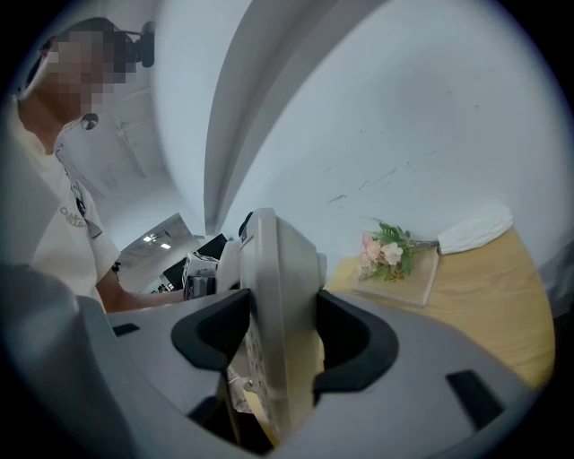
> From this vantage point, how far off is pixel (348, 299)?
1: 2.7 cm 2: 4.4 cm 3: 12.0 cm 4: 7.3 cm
4
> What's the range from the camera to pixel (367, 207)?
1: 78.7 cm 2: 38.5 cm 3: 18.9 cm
2
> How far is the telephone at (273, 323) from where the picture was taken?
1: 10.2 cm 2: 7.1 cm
2
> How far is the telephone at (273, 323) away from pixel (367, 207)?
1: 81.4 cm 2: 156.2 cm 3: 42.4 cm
3
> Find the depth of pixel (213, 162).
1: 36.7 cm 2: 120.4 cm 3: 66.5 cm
3
